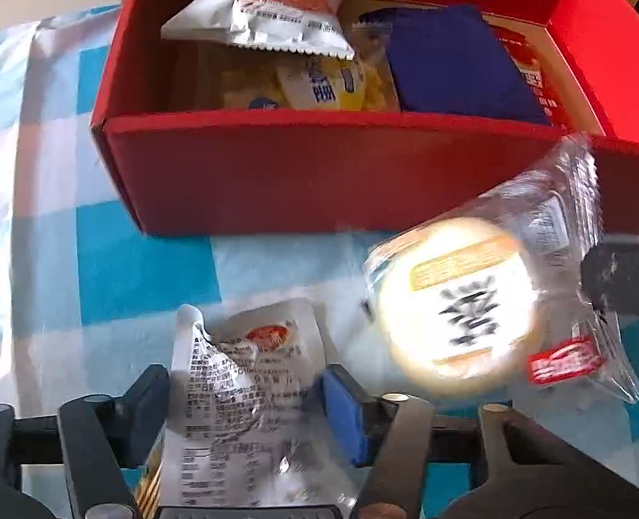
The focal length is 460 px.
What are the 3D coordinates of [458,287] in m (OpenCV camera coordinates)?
(0.043, 0.008, 0.137)

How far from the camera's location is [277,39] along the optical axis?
15.5 cm

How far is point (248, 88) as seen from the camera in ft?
0.536

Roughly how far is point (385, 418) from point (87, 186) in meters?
0.154

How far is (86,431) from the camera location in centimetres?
7.9

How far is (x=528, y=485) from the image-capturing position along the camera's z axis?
0.066 meters

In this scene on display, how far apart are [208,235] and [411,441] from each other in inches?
4.79

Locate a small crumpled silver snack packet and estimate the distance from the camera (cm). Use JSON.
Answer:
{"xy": [244, 393], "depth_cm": 13.9}

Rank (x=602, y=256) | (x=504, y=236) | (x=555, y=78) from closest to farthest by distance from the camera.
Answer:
(x=602, y=256) → (x=504, y=236) → (x=555, y=78)

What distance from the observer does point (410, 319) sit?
0.143 metres

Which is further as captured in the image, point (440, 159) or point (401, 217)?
point (401, 217)

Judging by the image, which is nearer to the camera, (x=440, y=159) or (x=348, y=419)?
(x=348, y=419)

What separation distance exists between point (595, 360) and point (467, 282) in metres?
0.048

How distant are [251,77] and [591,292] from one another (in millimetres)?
138

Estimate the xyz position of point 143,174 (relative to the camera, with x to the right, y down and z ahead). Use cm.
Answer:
(-5.5, -2.7, 13.7)

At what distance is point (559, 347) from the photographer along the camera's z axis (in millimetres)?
122

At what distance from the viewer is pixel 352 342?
0.559 ft

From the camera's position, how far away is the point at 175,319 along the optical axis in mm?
164

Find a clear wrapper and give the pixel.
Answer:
[461, 306]

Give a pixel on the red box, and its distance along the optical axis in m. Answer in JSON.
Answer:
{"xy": [312, 176], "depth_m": 0.149}
